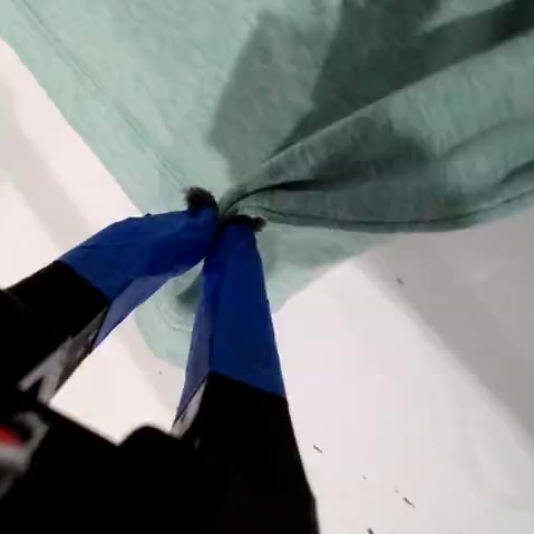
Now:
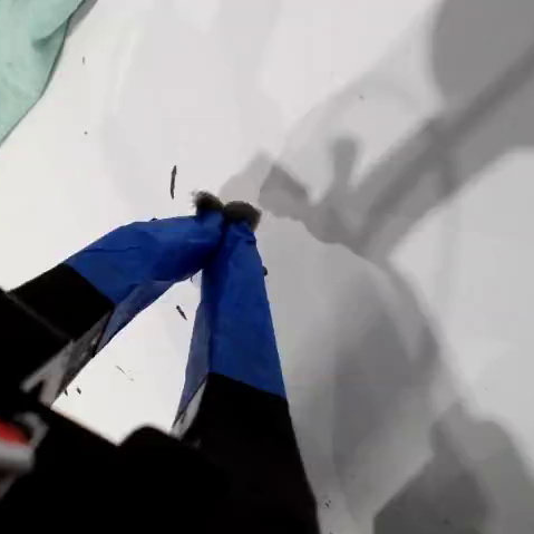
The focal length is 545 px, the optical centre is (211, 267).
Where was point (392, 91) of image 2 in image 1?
out of view
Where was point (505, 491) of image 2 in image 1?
out of view
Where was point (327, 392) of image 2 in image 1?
out of view
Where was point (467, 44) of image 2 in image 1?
out of view
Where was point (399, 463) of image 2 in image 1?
out of view
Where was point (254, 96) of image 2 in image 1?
out of view
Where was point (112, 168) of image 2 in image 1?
[431, 330]
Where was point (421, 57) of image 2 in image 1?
out of view
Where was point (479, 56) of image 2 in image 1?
out of view
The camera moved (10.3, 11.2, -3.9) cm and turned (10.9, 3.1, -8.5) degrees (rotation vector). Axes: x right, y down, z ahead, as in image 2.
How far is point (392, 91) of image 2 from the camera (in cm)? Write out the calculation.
Match in image 1: out of view, so can't triangulate
Estimated depth ≈ 16.0 cm
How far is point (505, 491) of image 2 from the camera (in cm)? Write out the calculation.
Match in image 1: out of view, so can't triangulate
Estimated depth ≈ 16.2 cm
